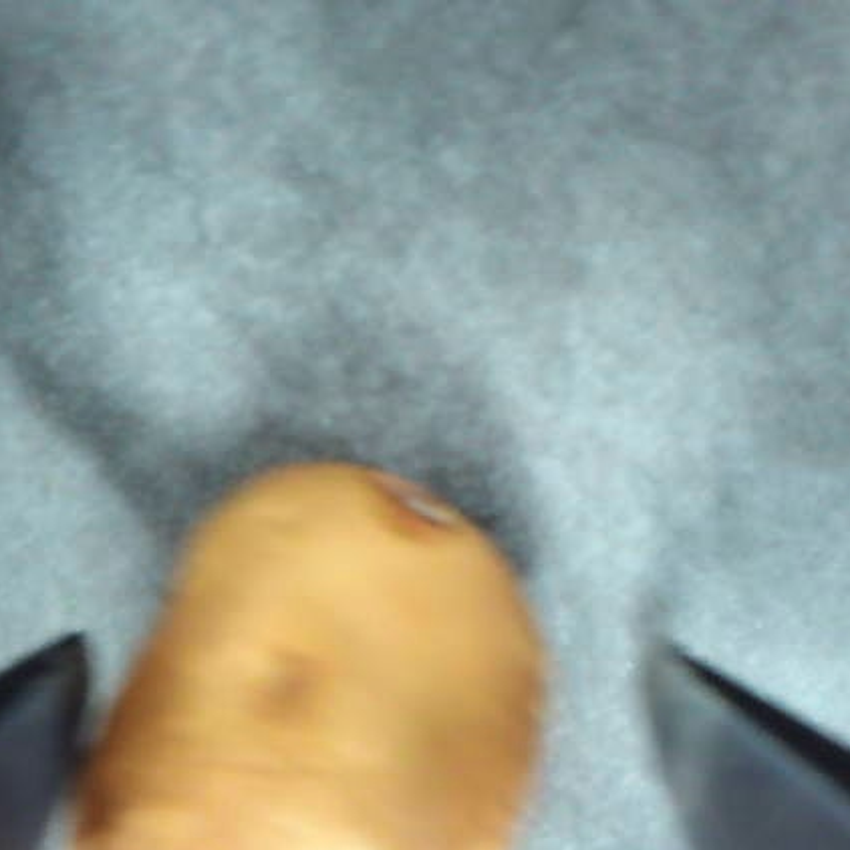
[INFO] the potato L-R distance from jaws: left: 0.8 cm
